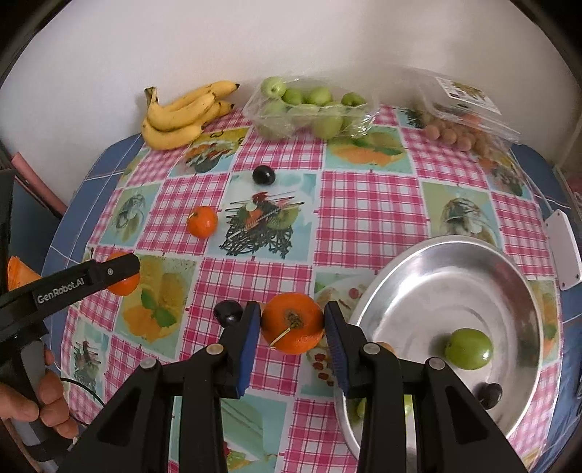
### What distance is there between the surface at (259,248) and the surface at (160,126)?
0.331 meters

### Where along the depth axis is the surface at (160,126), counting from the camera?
0.326 meters

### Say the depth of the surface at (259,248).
0.233 meters

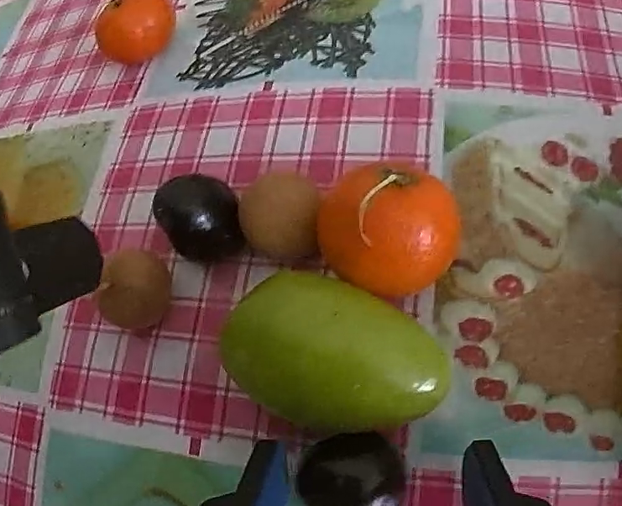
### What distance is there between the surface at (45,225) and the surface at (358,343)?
0.077 meters

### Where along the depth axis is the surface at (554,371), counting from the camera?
0.128 meters

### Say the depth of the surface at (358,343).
0.112 meters

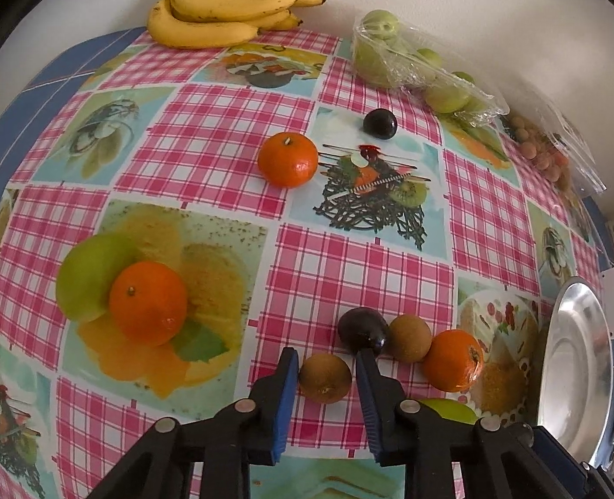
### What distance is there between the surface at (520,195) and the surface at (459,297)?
0.181 meters

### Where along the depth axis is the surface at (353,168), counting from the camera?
0.189 meters

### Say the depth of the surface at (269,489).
0.098 meters

